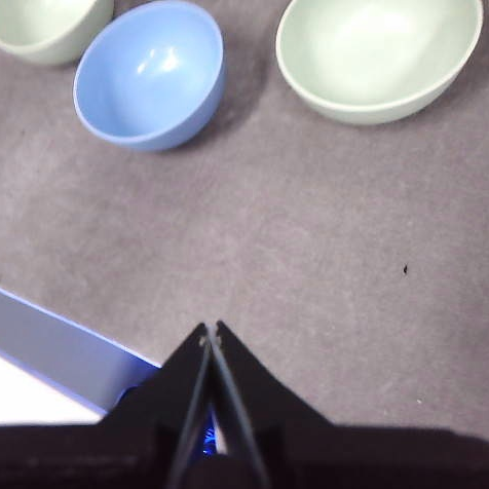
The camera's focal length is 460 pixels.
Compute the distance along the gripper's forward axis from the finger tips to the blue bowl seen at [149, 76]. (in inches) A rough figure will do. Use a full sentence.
The approach-axis offset between the TCP and the blue bowl seen at [149, 76] is 14 inches.

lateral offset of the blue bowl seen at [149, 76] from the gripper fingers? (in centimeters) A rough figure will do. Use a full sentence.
Relative to the jaws, the side-to-side position of the blue bowl seen at [149, 76] is 6 centimeters left.

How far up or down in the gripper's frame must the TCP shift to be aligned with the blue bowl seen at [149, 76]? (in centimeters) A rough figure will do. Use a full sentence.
The gripper's vertical error to the blue bowl seen at [149, 76], expressed in its own frame, is 6 centimeters up.

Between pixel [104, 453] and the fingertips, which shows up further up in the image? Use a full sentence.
The fingertips are further up in the image.

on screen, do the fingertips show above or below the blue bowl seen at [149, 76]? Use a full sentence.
In the photo, the fingertips are below the blue bowl seen at [149, 76].

